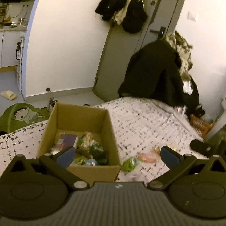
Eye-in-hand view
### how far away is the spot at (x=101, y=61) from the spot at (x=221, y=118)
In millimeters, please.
1424 millimeters

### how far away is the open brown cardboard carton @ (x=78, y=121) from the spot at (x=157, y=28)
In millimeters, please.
1119 millimeters

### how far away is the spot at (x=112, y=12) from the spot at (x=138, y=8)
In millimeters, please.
263 millimeters

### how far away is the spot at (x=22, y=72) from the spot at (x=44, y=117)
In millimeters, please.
549 millimeters

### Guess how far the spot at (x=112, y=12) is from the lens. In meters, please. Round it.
0.99 meters

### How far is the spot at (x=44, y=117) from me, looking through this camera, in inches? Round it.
40 inches

